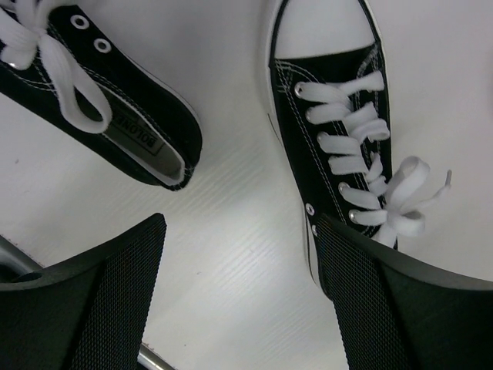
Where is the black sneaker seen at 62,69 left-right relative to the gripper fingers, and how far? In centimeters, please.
left 7.8
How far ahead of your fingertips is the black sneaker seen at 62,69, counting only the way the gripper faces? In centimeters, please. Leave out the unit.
4.4
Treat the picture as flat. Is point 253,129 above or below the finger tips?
above
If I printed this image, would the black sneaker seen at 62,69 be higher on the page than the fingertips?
yes
